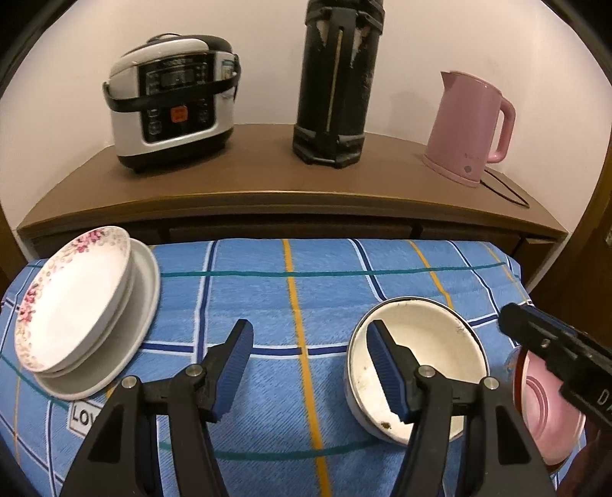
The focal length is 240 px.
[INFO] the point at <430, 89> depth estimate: 47.4 cm
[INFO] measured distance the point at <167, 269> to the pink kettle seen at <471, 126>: 53.4 cm
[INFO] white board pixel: not in the image
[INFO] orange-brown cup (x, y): not in view
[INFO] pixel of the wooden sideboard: <268, 176>
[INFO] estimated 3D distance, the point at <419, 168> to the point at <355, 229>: 22.8 cm
